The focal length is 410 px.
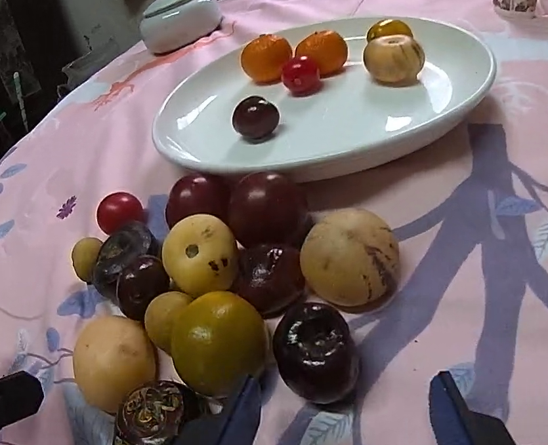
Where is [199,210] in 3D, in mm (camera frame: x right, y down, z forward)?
(-39, -7, 210)

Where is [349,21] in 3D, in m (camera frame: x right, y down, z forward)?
(0.066, -0.204, 0.366)

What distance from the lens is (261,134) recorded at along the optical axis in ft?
0.90

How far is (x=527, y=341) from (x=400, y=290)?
59 mm

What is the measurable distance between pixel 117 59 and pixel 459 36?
2.074 ft

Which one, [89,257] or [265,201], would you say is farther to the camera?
[89,257]

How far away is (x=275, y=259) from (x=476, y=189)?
0.11 meters

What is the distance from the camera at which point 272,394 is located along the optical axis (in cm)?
15.0

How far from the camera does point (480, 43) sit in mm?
255

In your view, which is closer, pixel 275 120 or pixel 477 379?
pixel 477 379

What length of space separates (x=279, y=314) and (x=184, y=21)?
0.57 metres

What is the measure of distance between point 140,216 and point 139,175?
0.244ft

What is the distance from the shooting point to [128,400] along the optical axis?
0.478ft

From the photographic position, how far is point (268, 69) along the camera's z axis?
0.34 m

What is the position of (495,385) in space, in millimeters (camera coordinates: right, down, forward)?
(78, 57, 120)

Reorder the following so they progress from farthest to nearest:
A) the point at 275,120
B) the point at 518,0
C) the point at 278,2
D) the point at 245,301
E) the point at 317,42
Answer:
the point at 278,2 → the point at 518,0 → the point at 317,42 → the point at 275,120 → the point at 245,301

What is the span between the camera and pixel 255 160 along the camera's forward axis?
265mm

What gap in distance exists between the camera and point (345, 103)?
288 millimetres

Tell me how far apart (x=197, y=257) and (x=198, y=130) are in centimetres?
16.5

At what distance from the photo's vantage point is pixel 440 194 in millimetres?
198

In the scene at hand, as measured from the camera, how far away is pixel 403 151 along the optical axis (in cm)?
20.2

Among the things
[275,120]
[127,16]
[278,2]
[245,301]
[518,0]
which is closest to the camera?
[245,301]

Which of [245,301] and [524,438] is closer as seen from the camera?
[524,438]
